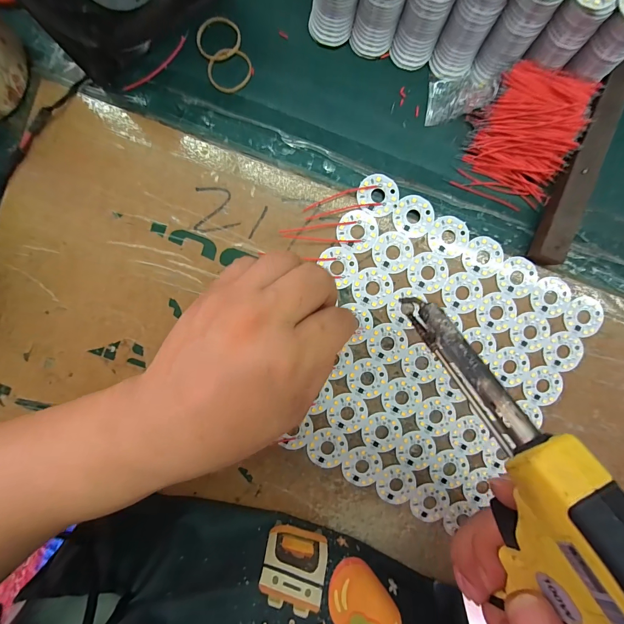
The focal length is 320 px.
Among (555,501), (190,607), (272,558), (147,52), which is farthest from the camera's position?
(147,52)

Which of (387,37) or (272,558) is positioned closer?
(272,558)

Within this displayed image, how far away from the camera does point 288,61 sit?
23.6cm

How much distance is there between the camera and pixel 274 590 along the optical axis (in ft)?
0.640

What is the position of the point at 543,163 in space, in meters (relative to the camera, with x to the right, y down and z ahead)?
(0.174, -0.111, 0.241)

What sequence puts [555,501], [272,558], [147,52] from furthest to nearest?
[147,52]
[272,558]
[555,501]

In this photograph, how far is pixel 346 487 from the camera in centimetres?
24.9

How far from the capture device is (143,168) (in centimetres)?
23.1

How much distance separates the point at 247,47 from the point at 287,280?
19.4cm

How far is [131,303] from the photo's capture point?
236 mm

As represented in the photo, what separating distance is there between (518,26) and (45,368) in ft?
1.308

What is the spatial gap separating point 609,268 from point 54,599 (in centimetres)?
48.3

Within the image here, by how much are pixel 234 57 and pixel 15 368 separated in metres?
0.278

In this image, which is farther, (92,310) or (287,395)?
(92,310)

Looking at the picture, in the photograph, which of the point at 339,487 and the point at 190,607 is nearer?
the point at 190,607

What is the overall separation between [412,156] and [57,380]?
1.026ft

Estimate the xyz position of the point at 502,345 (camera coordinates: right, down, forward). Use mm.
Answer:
(147, 26, 248)

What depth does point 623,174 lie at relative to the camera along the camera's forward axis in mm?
252

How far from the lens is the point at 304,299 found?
15.8 cm

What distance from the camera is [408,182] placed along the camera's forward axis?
242 mm

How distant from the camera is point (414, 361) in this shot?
24.5cm

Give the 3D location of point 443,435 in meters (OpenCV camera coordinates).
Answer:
(0.102, 0.096, 0.249)

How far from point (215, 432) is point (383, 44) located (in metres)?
0.280
